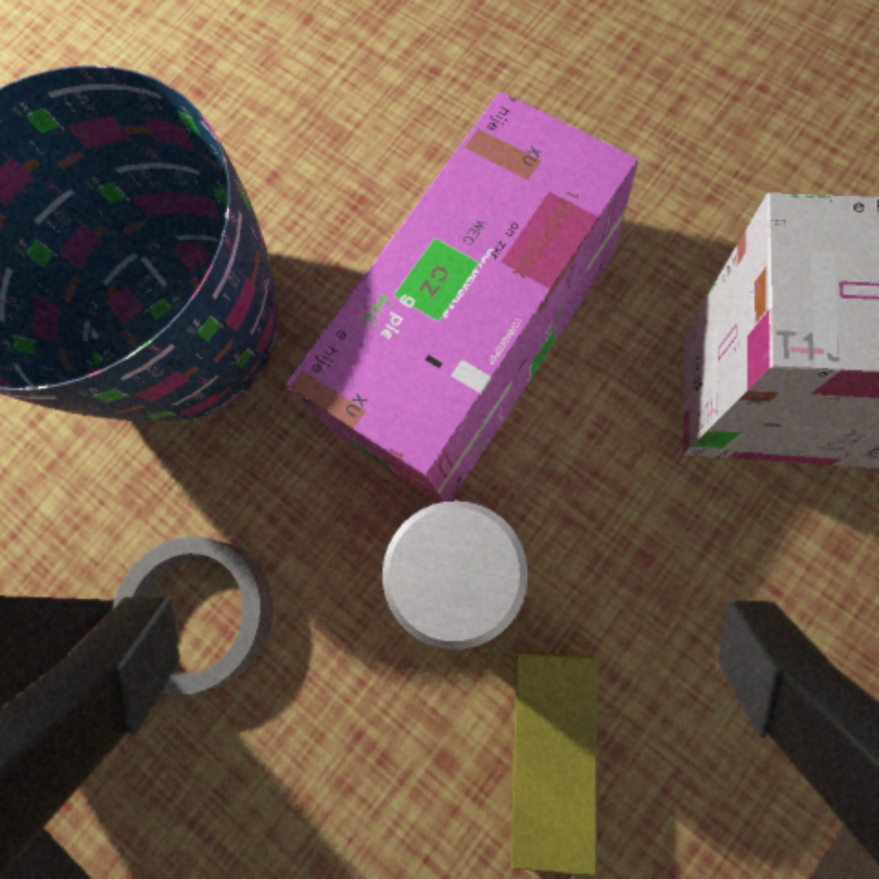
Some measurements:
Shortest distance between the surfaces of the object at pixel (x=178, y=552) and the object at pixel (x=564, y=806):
162 mm
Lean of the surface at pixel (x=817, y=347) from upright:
90°
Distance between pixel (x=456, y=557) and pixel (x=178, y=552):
209 mm
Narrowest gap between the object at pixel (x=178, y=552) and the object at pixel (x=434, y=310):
101 mm
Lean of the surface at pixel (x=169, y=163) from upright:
10°
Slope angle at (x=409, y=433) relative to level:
0°
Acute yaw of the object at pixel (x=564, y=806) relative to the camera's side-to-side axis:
87°
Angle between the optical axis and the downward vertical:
16°
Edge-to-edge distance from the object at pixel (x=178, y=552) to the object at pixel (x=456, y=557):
95 mm
